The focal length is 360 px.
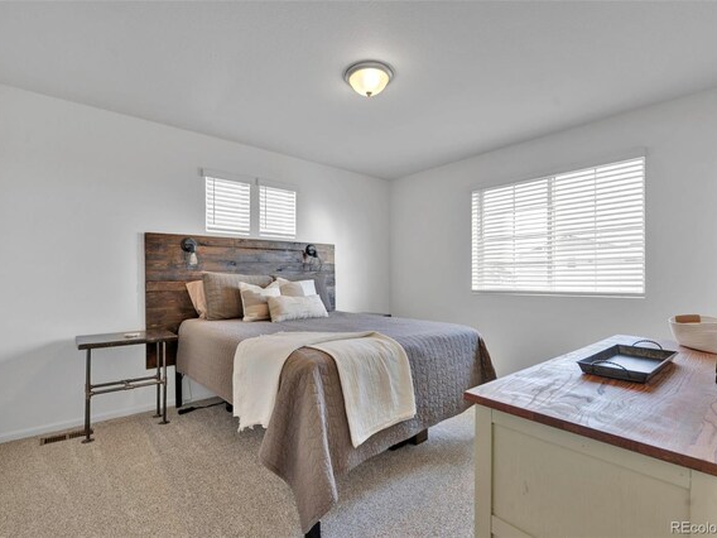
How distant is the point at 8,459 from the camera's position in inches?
88.7

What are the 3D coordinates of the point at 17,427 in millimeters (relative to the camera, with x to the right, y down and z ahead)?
(-2510, 1163, 2551)

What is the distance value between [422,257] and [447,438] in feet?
8.69

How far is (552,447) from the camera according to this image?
0.89 m

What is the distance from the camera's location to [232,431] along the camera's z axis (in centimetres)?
270

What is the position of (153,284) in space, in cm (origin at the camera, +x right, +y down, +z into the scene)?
(-186, 14, 319)

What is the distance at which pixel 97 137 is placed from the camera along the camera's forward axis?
9.67ft

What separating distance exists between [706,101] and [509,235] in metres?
1.78

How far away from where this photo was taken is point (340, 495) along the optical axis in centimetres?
193

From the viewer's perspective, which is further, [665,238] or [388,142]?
[388,142]

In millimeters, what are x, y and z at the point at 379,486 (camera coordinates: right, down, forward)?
(113, 1220, 2008)

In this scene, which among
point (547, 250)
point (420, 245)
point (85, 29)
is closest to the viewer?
point (85, 29)

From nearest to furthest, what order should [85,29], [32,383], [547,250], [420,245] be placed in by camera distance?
1. [85,29]
2. [32,383]
3. [547,250]
4. [420,245]

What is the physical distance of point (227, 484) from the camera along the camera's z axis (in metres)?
2.00

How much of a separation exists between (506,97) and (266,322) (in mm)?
2646

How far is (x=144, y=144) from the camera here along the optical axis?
318 cm

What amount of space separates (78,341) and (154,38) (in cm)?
214

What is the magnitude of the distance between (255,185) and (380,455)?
293 centimetres

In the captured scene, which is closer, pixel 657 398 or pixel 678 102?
pixel 657 398

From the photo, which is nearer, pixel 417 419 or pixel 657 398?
pixel 657 398

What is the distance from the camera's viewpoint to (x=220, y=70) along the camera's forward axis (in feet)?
7.98

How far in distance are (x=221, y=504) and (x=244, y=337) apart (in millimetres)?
907

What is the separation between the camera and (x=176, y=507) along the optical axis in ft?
5.88
